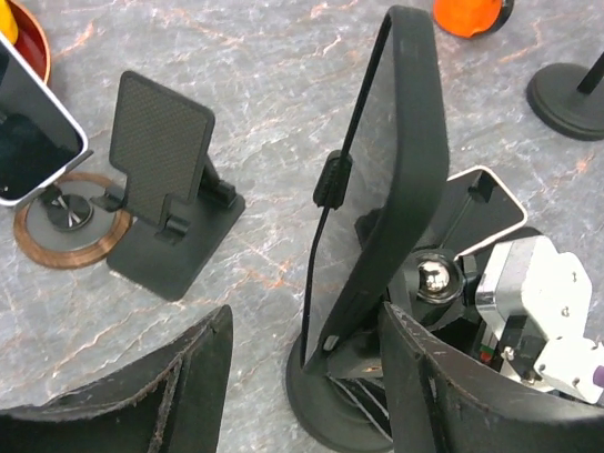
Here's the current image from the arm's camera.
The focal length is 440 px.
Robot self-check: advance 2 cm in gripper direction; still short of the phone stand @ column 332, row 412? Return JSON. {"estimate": true}
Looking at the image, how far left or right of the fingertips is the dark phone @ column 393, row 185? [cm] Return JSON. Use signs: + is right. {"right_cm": 2.0}
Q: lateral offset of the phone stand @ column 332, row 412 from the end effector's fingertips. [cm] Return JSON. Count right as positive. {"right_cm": 1.8}
